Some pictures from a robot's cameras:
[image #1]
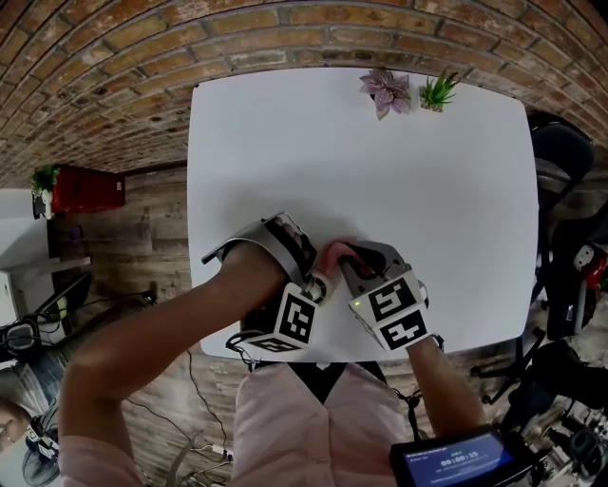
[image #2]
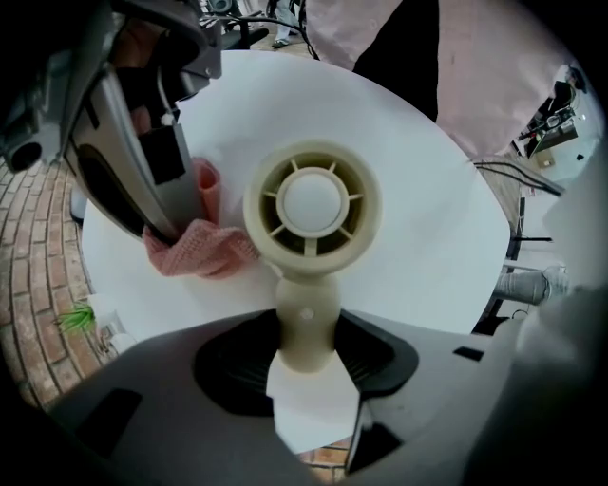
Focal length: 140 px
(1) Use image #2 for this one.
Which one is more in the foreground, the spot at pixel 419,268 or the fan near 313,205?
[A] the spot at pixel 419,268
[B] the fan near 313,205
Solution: [B]
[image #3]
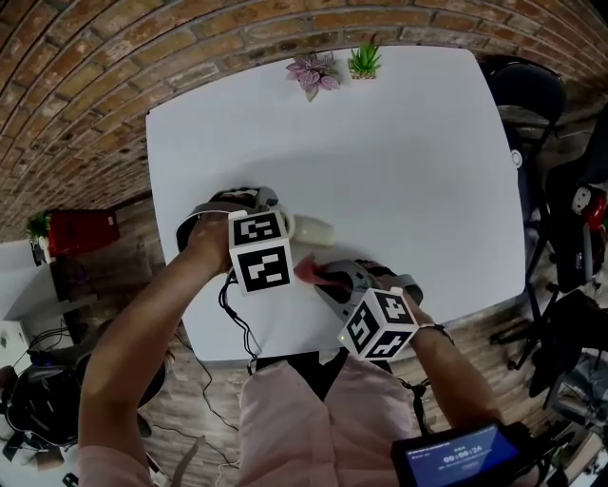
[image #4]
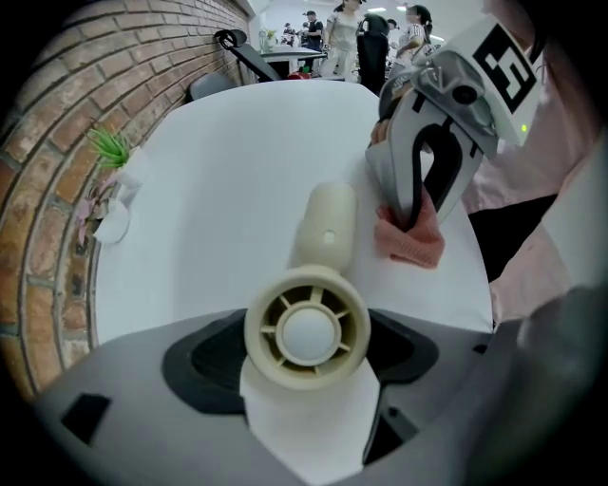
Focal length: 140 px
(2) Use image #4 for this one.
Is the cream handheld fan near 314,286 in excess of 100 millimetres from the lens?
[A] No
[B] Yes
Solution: [A]
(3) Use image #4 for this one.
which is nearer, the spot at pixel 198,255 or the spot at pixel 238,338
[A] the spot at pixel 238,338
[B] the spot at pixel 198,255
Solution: [A]
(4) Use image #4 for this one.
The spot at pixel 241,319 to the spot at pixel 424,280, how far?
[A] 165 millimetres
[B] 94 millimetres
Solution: [A]
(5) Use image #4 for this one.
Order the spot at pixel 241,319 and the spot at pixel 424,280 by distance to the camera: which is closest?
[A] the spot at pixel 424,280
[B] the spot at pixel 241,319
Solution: [B]
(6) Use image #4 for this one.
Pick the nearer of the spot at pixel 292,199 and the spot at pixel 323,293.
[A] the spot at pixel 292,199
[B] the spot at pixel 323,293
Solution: [B]
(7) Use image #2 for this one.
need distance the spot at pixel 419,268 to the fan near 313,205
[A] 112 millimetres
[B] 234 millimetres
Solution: [A]
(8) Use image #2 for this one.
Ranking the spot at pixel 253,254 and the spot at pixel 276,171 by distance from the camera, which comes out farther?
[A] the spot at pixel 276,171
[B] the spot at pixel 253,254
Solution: [B]
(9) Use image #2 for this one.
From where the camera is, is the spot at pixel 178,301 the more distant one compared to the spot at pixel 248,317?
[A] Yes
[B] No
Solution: [A]
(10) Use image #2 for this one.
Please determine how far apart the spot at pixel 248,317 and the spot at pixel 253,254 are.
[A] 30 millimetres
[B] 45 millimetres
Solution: [B]
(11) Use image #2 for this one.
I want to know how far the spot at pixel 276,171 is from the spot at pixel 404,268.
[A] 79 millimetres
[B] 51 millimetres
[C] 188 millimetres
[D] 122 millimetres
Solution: [D]
